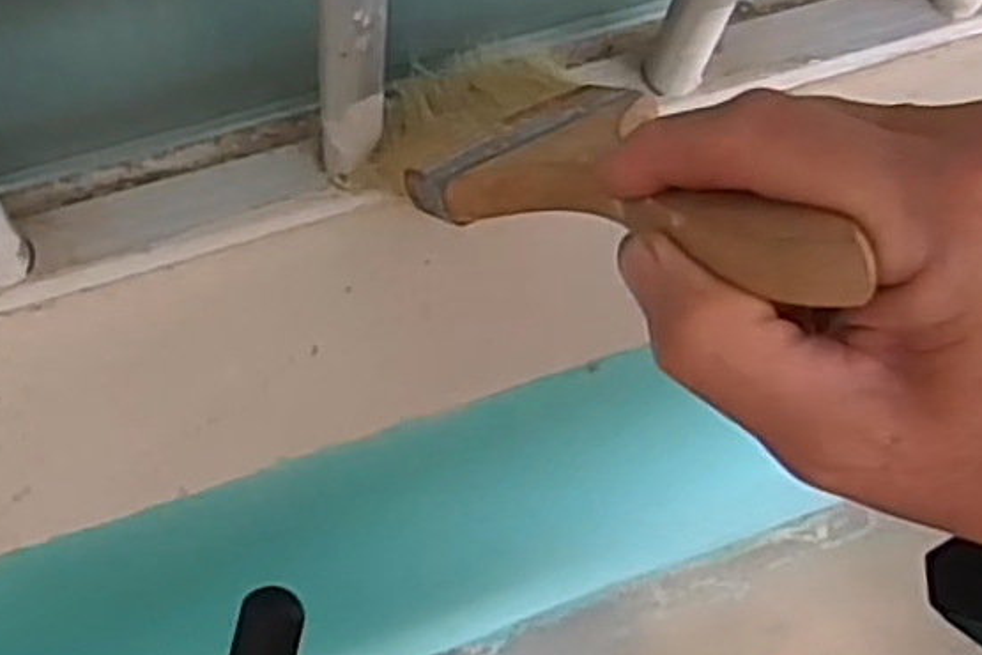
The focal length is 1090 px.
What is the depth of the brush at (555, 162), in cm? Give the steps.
Edges: (385, 115), (869, 242)
True span across the line of sight: about 12.5 cm
Span in the image = sqrt((869 - 385)^2 + (242 - 115)^2) = 500 px
Depth = focal length * true span / span in the image = 1090 * 12.5 / 500 = 27.2 cm
